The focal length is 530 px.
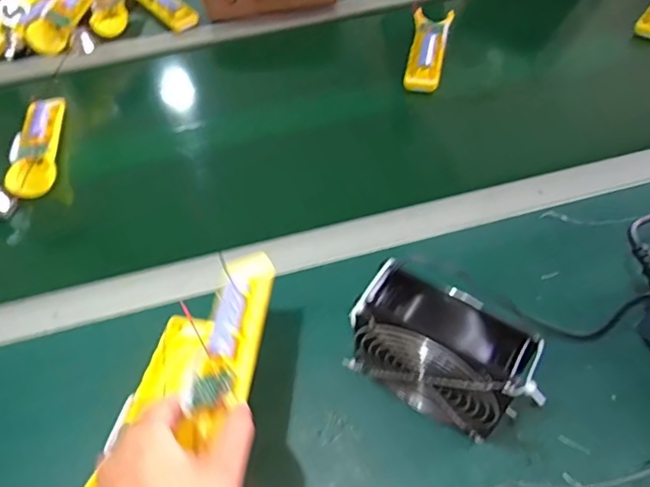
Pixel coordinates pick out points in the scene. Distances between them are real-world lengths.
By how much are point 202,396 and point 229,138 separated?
1086 mm

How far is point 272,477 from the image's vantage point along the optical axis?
0.41 metres

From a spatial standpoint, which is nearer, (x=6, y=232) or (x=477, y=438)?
(x=477, y=438)

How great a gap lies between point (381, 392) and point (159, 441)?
20.4 cm

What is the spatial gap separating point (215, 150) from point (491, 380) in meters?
1.18

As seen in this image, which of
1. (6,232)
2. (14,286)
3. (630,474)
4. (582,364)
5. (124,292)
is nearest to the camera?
(630,474)

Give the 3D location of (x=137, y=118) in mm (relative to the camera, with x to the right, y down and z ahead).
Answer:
(-484, -324, 1358)

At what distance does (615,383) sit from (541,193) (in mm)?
205

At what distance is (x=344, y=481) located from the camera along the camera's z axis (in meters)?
0.41

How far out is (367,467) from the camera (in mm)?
409

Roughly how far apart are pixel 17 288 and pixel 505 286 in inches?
44.61

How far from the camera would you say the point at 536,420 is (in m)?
0.42

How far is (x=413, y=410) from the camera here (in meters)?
0.43

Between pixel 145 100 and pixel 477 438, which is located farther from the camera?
pixel 145 100

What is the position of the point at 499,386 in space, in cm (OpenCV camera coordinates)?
(11.1, 9.0, 33.4)

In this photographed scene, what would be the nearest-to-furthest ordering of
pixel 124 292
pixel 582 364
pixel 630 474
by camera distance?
pixel 630 474 → pixel 582 364 → pixel 124 292

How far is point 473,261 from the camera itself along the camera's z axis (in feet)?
1.66

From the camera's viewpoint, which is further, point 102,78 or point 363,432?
point 102,78

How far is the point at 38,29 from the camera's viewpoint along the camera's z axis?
76.7 centimetres

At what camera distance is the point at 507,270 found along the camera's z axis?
49.7 cm

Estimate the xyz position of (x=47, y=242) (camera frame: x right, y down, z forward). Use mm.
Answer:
(-650, -3, 1240)

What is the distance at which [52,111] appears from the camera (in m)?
0.68

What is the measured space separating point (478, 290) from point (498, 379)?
0.571ft
